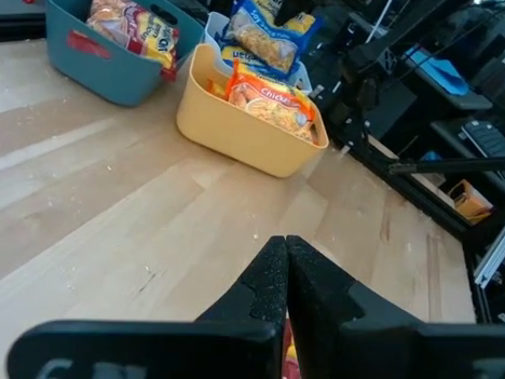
Does the orange chicken noodle pack located at (264, 97) or the teal bin located at (119, 75) sit farther from the camera? Answer: the orange chicken noodle pack
I need the length of the orange chicken noodle pack located at (264, 97). Answer: approximately 12.8cm
Report the depth value at the yellow bin located at (215, 124). Answer: approximately 44.1cm
